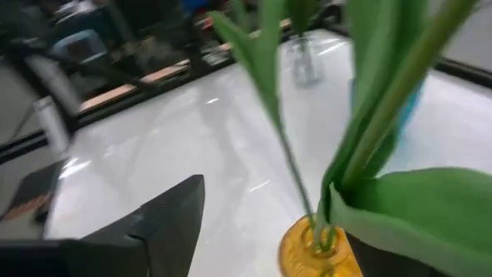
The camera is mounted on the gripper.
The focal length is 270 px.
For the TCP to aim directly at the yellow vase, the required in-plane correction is 3.7 centimeters right and 9.6 centimeters down.
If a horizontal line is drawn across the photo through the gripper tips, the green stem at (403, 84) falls above it.
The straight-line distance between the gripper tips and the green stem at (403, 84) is 5.9 centimeters.
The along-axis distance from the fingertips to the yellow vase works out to 4.8 centimeters.
